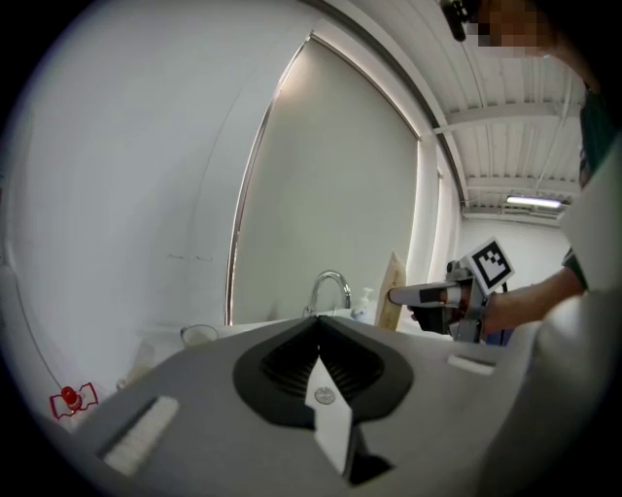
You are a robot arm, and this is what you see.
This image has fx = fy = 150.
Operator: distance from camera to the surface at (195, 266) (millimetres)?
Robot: 306 mm
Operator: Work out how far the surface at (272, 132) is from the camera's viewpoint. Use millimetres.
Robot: 498 mm
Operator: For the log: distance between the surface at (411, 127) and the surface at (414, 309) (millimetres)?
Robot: 1996 mm
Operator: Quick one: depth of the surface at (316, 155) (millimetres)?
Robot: 623 mm
